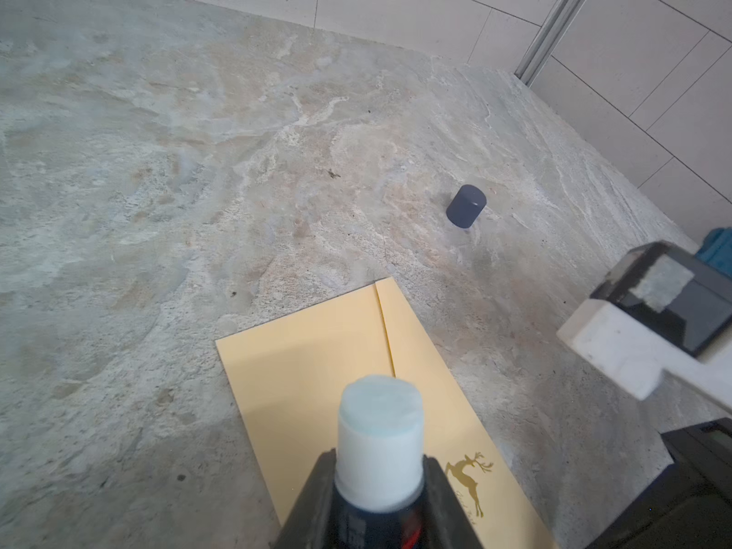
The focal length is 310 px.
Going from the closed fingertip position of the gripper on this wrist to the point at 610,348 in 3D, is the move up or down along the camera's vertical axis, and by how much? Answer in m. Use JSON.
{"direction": "up", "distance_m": 0.031}

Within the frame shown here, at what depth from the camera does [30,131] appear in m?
0.189

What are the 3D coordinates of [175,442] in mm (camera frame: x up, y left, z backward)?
(-64, 77, -122)

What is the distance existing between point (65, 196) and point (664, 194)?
74.5 centimetres

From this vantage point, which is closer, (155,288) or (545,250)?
(155,288)

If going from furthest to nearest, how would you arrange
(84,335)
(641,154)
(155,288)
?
(641,154) → (155,288) → (84,335)

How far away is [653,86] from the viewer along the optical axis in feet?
1.662

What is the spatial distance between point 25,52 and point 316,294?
0.262 m

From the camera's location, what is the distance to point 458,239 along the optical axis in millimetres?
260

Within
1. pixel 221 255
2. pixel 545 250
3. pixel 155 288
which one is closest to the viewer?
pixel 155 288

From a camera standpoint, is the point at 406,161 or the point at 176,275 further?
the point at 406,161

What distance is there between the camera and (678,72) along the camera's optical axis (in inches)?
18.93

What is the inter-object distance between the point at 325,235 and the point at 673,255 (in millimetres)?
174

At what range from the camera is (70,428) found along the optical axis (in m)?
0.115

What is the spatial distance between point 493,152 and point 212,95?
31.0cm

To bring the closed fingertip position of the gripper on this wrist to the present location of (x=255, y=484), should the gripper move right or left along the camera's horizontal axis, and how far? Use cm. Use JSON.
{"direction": "left", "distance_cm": 4.6}

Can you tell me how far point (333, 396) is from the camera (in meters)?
0.151

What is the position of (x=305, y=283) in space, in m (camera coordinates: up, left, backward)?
(-0.006, 0.037, -0.185)

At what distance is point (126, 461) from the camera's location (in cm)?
11.4

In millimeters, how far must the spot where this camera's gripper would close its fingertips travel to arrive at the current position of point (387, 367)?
80

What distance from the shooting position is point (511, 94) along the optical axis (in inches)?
21.45

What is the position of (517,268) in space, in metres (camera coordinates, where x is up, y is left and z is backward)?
(0.003, -0.131, -0.262)

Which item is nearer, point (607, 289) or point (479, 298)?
point (607, 289)

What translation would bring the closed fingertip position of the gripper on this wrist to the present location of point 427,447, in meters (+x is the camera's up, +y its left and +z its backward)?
(-0.026, -0.030, -0.059)

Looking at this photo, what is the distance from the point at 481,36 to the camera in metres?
0.571

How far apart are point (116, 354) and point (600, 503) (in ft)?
0.845

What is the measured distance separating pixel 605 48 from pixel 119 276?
30.34 inches
